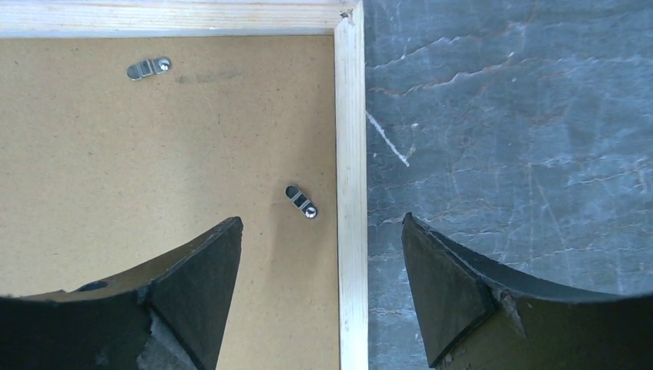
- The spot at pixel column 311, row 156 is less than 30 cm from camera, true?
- yes
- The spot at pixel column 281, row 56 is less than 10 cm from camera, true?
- no
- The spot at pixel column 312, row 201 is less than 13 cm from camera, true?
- no
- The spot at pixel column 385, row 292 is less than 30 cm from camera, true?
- yes
